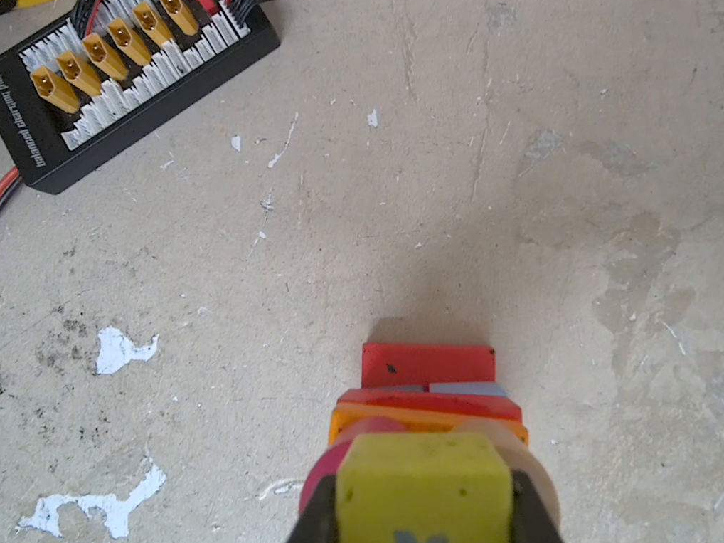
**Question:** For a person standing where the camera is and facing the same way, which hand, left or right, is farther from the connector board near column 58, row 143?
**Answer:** right

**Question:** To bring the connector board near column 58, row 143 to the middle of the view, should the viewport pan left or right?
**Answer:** left

